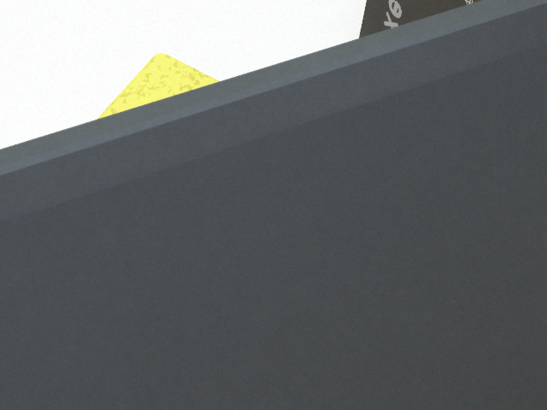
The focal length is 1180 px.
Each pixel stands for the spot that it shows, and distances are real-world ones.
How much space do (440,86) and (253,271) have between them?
0.154 feet

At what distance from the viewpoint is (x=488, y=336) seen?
24.2cm

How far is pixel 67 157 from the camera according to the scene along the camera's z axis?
185 millimetres

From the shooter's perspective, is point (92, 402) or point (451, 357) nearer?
point (92, 402)

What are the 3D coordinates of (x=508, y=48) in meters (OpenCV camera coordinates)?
(0.043, -0.028, 0.214)

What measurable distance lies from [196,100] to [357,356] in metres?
0.065

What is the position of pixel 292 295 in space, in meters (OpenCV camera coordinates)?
(0.004, 0.017, 0.216)

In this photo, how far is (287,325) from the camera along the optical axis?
8.60 inches

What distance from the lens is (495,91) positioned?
0.216 m

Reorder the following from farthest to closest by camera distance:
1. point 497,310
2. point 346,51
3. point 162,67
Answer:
point 162,67, point 497,310, point 346,51

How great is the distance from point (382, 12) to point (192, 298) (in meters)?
0.250

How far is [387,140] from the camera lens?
21.0 cm

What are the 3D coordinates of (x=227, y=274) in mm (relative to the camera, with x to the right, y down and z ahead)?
(-8, 12, 208)

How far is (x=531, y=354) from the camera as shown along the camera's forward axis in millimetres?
250

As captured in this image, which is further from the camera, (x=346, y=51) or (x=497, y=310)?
(x=497, y=310)

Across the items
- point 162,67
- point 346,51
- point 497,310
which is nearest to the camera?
point 346,51

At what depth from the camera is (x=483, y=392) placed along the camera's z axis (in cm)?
24.9

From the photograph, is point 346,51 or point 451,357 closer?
point 346,51

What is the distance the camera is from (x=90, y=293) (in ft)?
0.647

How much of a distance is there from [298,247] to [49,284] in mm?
45

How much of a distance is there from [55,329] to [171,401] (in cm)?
2.9

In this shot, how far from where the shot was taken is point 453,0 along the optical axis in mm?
390
